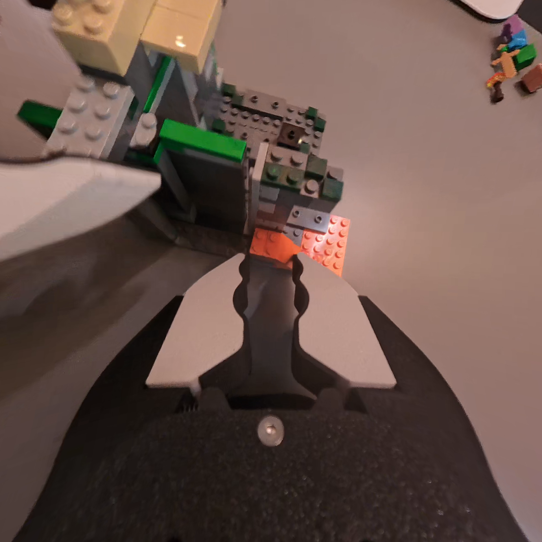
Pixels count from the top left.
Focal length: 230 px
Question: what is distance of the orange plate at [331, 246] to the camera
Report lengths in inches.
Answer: About 6 inches.

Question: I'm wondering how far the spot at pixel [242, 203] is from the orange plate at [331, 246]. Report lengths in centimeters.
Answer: That's roughly 7 centimeters.

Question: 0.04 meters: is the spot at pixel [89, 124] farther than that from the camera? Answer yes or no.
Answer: Yes

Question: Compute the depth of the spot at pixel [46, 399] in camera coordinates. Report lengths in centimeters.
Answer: Estimated at 13 centimeters.

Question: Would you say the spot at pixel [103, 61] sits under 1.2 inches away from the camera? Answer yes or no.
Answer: No

